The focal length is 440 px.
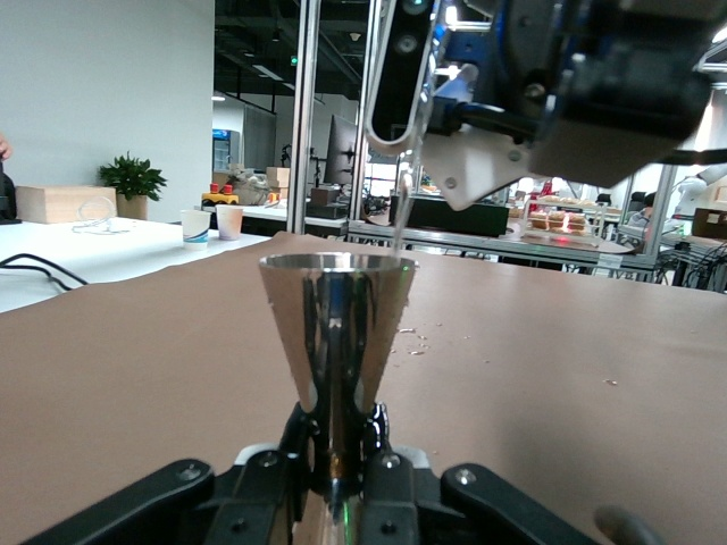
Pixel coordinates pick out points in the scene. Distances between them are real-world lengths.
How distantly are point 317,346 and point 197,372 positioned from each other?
33.6 centimetres

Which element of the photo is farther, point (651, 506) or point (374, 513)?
point (651, 506)

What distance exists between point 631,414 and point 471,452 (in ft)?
0.611

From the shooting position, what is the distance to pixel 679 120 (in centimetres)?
13.4

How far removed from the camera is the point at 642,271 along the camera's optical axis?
5.493 ft

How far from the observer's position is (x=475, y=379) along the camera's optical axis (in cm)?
45.2

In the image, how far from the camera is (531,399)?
0.420 m

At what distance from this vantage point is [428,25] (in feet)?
0.587

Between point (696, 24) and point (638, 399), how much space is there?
0.412m

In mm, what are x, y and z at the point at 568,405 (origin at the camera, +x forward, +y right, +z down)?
(414, 191, 122)

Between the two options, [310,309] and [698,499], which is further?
[698,499]

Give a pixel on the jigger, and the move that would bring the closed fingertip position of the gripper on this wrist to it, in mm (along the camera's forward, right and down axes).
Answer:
(337,324), offset (-57, 3, -51)

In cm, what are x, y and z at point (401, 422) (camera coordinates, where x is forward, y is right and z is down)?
(35.7, 2.8, 11.8)

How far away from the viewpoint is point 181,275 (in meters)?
0.733

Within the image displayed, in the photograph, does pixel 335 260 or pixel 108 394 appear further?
pixel 108 394

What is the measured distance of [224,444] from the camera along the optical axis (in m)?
0.305

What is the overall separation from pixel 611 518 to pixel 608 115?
0.832ft

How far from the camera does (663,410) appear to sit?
42.3 centimetres
